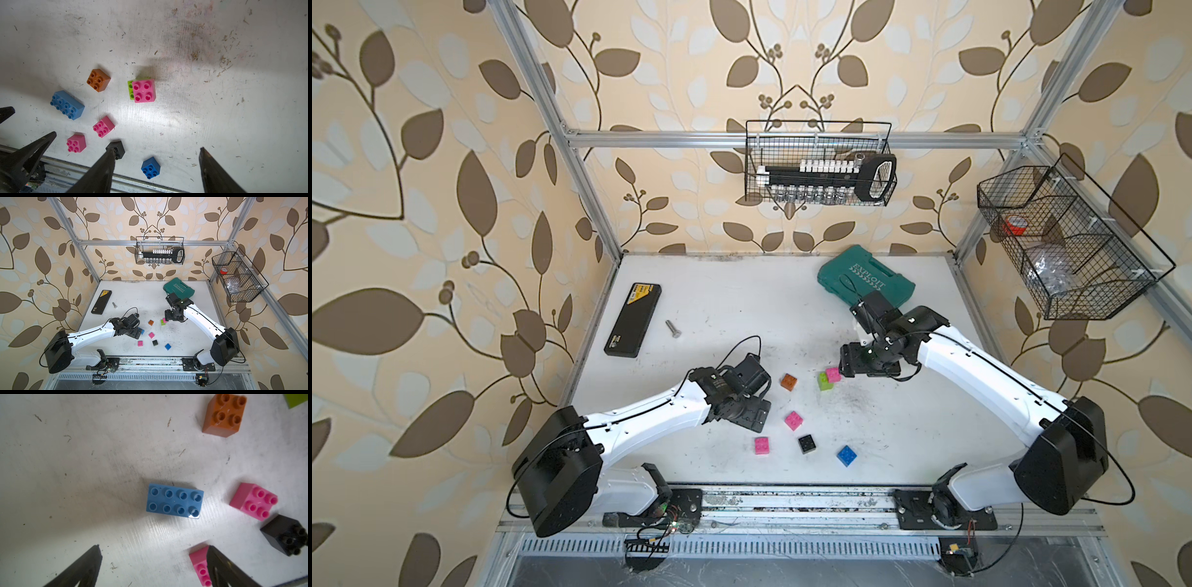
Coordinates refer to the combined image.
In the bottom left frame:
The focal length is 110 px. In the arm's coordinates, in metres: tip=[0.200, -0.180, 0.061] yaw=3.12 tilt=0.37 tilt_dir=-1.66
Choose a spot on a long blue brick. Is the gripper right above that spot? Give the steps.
Long blue brick: pixel (175, 501)
Going straight down, the gripper lands at: (152, 525)
Error right in the image ≈ 0.026 m
Error up in the image ≈ 0.036 m
Image right, in the arm's axes = (cos(yaw), sin(yaw)) = (cos(3.12), sin(3.12)) = (-1.000, 0.022)
Image up, in the arm's axes = (-sin(yaw), cos(yaw)) = (-0.022, -1.000)
Move = error right × image right + error up × image up = 0.026 × (-1.000, 0.022) + 0.036 × (-0.022, -1.000) = (-0.027, -0.035) m
New position = tip + move = (0.200, -0.180) + (-0.027, -0.035) = (0.173, -0.215) m
Distance to move = √((-0.027)² + (-0.035)²) = 0.044 m
Lined up (within 0.02 m)? 0.044 ≥ 0.02, so no
